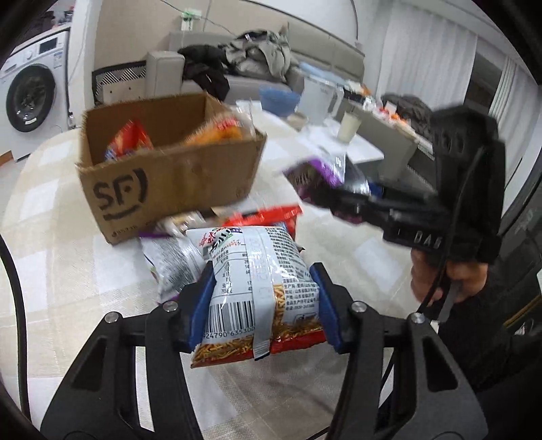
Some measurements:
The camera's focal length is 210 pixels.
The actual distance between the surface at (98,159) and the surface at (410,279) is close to 58 cm.
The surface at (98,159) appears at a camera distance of 25 cm.
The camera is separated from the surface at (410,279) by 30 cm.
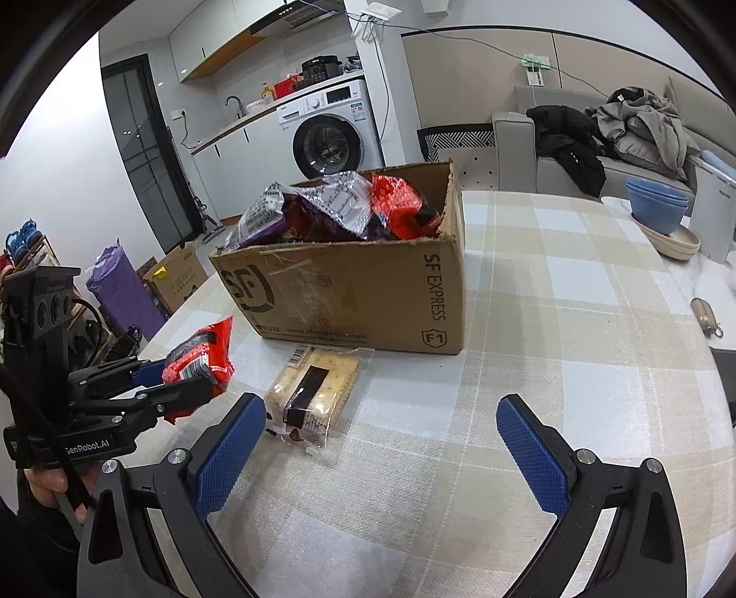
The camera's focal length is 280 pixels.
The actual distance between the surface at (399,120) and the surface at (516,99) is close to 100 cm.
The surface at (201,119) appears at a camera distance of 195 cm.
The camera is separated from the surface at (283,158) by 189 cm.
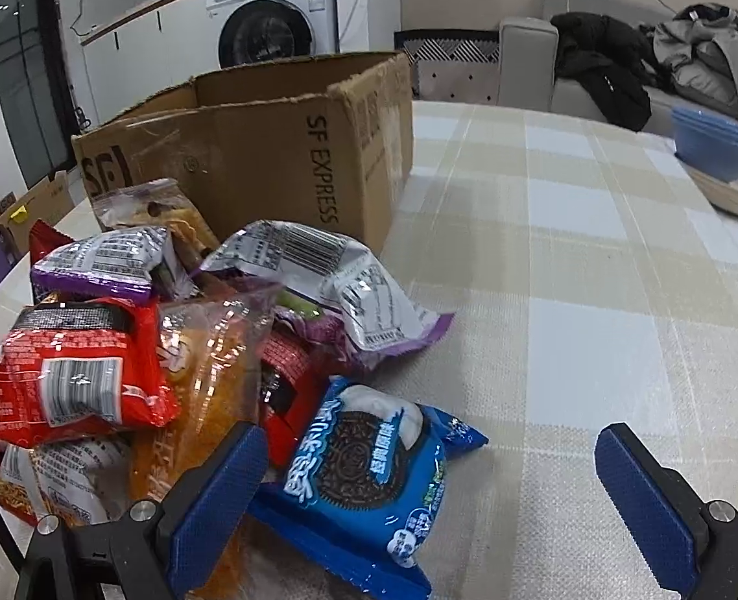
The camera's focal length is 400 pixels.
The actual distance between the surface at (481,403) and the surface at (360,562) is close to 9 cm.
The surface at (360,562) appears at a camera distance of 9 cm.
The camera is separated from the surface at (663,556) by 5 cm.
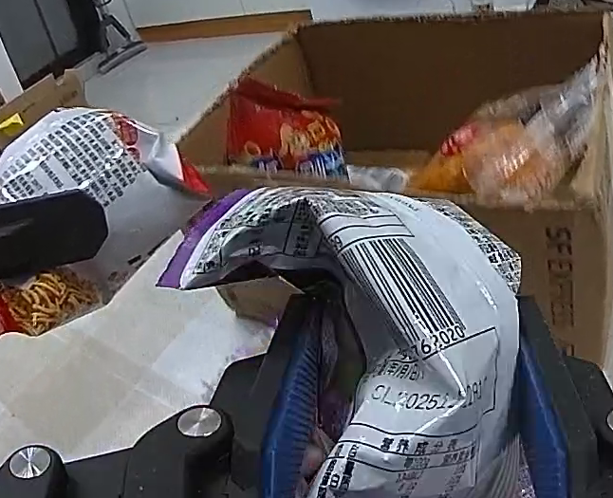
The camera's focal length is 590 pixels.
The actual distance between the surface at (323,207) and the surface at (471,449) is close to 5 cm.
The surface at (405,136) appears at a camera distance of 38 cm.
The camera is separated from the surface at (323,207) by 11 cm.
